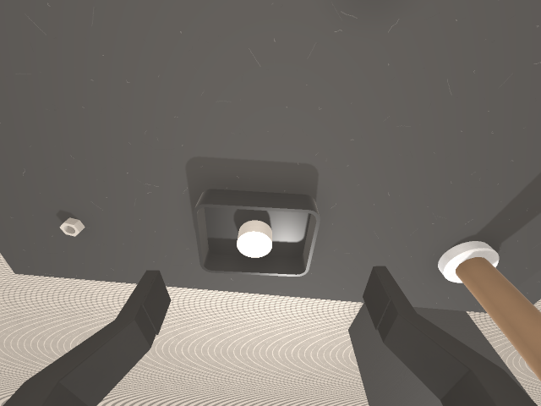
Operator: Which sits further from the lens, the nut seen at <70, 227> or the spot at <372, 119>?
Robot: nut seen at <70, 227>
Operator: Where along the depth axis is the spot at <376, 223>, counting from the camera? (Unit: meters) Roughly is fine. Number only.
Robot: 0.39
Operator: Of the spot at <414, 381> and the spot at <50, 157>, which has the smaller depth?
Robot: spot at <50, 157>
Operator: The tray seen at <282, 225> — depth? (Unit: meters) Roughly is fine. Number only.
Robot: 0.38
Operator: Determine whether the spot at <432, 205> is positioned farther from the camera than the spot at <439, 1>. Reply YES or NO.
Robot: YES
Operator: Range to the cylinder seen at <254, 238>? (Unit: meters) Roughly is fine. Number only.
Robot: 0.36
